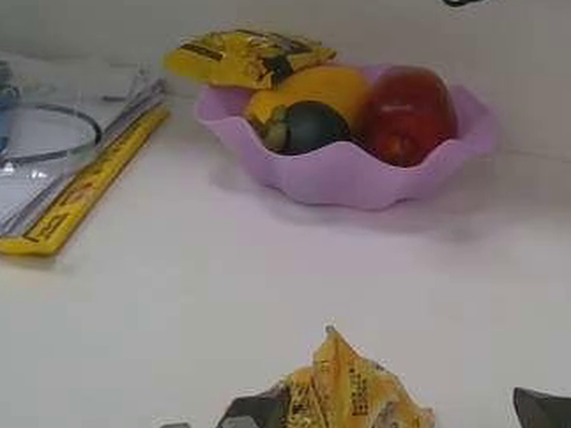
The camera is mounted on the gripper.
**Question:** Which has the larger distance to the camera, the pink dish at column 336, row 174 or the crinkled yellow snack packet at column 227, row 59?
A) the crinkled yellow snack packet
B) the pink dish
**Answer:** A

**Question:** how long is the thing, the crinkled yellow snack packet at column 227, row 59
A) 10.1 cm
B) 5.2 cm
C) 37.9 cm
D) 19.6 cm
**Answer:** A

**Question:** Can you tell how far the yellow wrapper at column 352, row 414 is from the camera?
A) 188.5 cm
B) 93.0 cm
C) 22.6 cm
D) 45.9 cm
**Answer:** C

